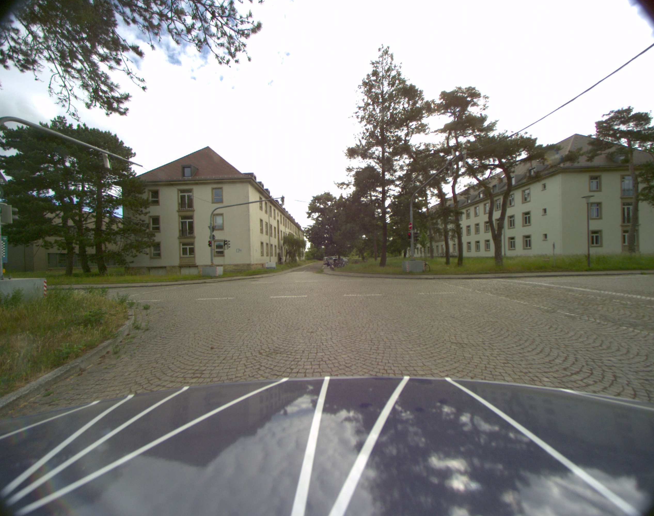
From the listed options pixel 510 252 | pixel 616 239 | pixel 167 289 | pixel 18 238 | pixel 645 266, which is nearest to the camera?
pixel 167 289

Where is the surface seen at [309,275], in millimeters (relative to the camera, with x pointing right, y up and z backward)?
(-1815, -1697, -23314)

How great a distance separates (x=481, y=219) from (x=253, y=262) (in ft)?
143

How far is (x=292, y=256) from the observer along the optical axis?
49491 mm

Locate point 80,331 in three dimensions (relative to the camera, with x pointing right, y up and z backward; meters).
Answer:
(-5.30, -1.57, -5.04)

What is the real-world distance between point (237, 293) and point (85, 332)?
6.84 meters

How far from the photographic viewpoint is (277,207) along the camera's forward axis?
151ft

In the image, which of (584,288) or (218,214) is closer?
(584,288)

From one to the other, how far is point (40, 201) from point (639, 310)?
38.6 m

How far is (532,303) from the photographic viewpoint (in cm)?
790

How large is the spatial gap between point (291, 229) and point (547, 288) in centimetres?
5531

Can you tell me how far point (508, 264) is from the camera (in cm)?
1808

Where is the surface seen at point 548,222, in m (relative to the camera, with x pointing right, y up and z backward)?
(30.02, 4.76, -31.93)

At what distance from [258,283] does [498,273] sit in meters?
17.3

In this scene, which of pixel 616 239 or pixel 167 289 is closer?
pixel 167 289

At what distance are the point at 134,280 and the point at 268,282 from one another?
1092 centimetres

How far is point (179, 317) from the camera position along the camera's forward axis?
7.20 metres

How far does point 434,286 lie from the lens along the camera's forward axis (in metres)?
11.9

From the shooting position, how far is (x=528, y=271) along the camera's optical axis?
17.2 meters

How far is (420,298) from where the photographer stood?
895cm

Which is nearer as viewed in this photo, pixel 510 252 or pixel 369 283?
pixel 369 283

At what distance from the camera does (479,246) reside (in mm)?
47163

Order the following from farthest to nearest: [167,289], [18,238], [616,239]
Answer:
[616,239], [18,238], [167,289]
